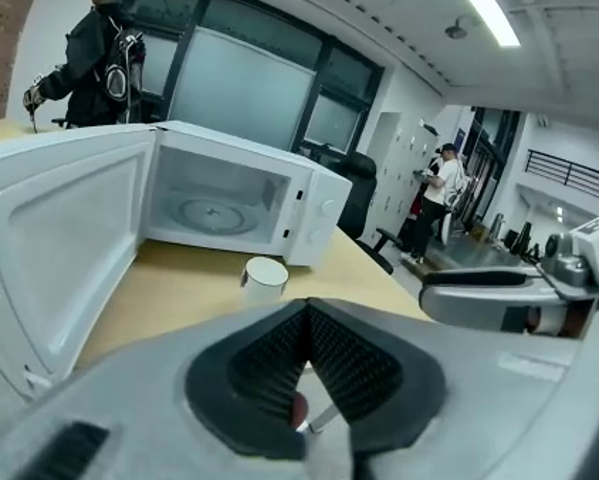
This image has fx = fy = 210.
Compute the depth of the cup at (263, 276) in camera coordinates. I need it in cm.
~33.6cm.
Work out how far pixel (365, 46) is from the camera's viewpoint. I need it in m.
~1.796m.
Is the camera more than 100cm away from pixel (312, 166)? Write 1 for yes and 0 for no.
0
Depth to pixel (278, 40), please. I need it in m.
~1.733m.
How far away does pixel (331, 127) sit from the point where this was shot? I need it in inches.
~95.4in.
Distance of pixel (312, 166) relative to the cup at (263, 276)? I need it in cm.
~27.9cm.
